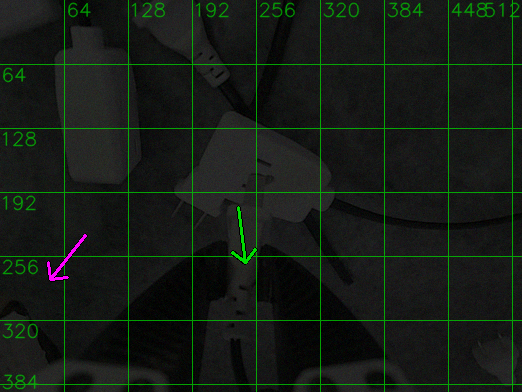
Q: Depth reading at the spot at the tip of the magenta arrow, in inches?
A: 8 inches
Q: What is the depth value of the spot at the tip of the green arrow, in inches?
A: 5 inches
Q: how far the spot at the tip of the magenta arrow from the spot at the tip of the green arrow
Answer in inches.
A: 6 inches
